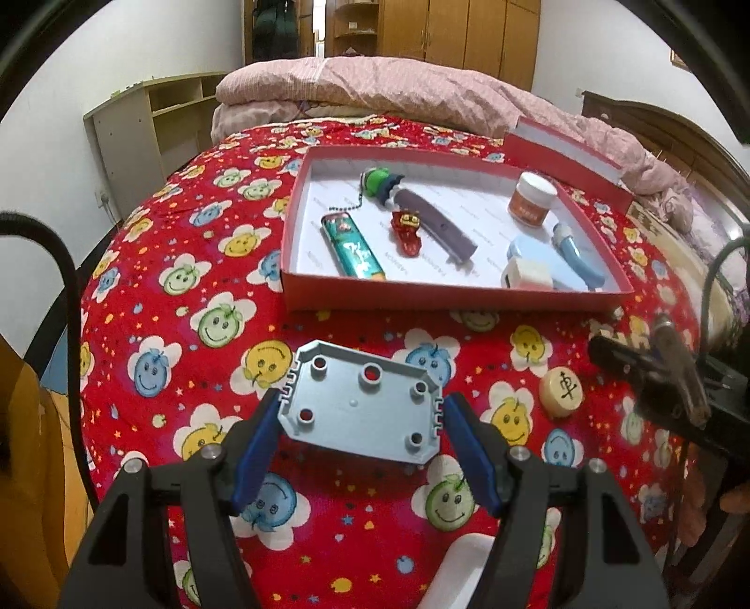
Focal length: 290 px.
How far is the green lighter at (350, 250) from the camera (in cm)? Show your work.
True size: about 2.3 cm
Opposite edges: (337, 258), (366, 241)
Size in the image = sqrt((366 - 337)^2 + (258 - 241)^2) = 34 px
Depth = focal length * true size / size in the image = 290 * 2.3 / 34 = 19.6 cm
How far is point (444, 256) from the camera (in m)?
0.201
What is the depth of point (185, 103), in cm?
92.9
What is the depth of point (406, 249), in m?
0.198
